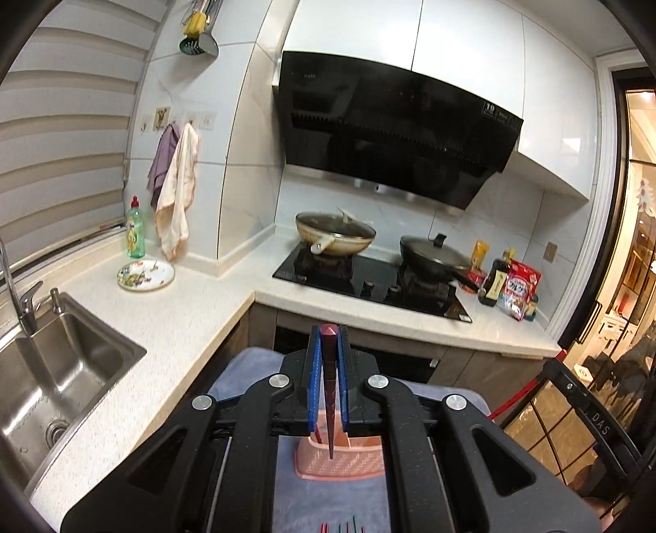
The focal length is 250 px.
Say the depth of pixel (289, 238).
About 128.0 centimeters.

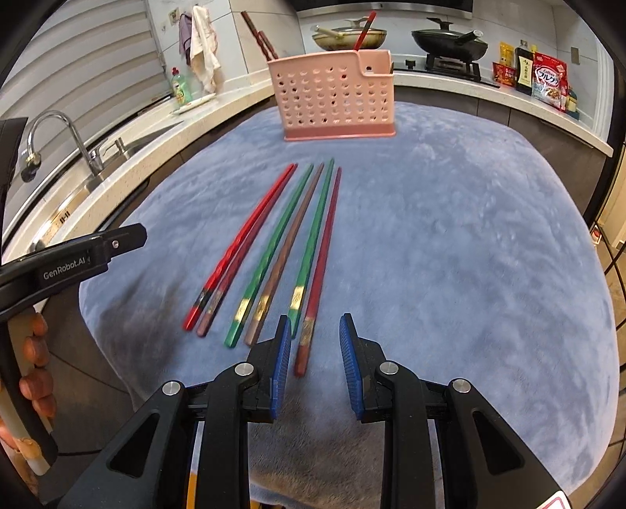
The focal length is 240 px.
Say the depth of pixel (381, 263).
About 18.7 centimeters.

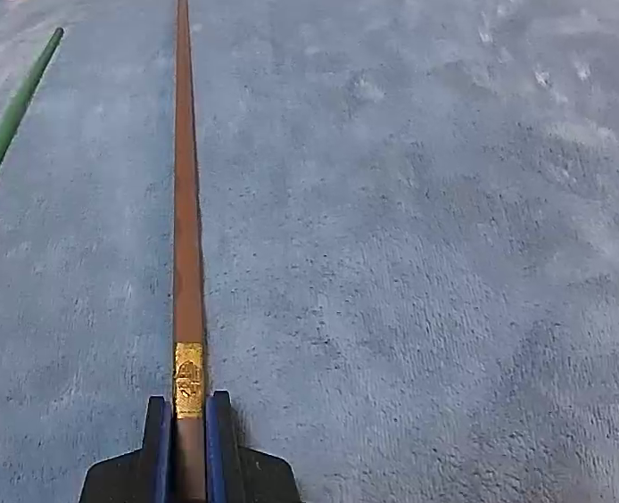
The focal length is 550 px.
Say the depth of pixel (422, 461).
About 11.0 centimeters.

